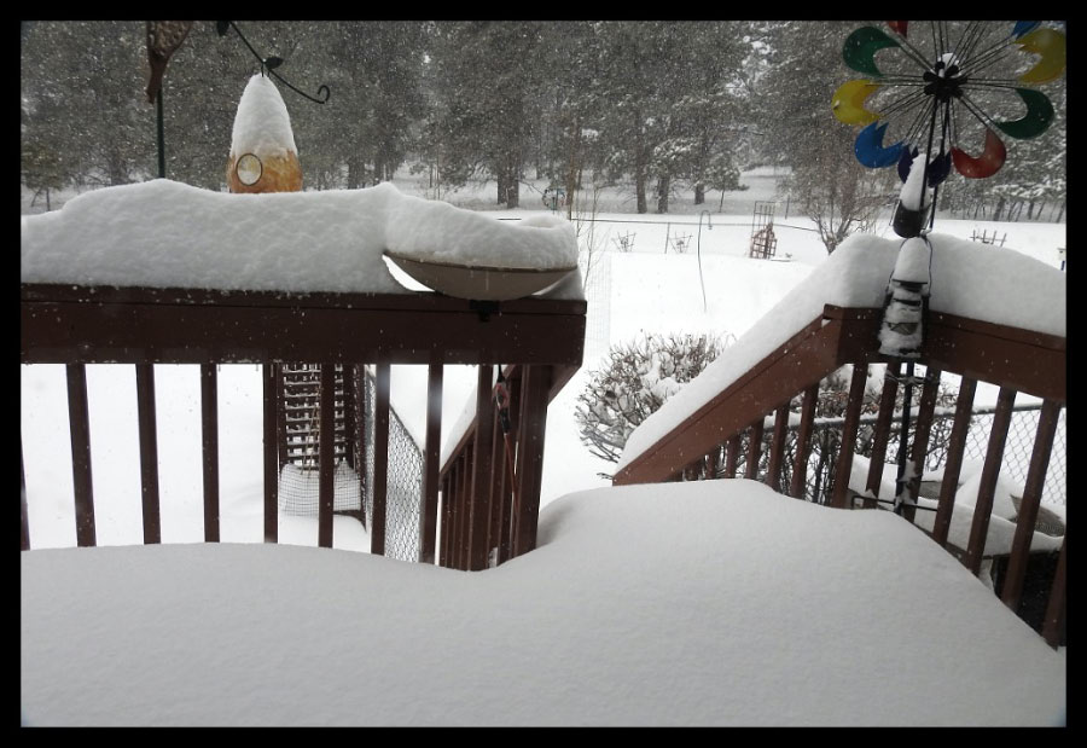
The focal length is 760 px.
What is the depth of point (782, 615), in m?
1.22
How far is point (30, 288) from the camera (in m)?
1.23
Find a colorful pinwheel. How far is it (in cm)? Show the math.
Position in the image: (948, 93)
Edge pixels: (835, 112), (1062, 71)
Span in pixels = √((1062 - 835)² + (112 - 71)²) = 231 px
True span ≈ 53.0 cm
Depth = focal length × true span / span in pixels = 760 × 53.0 / 231 = 174.4 cm
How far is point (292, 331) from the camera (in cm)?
132.6
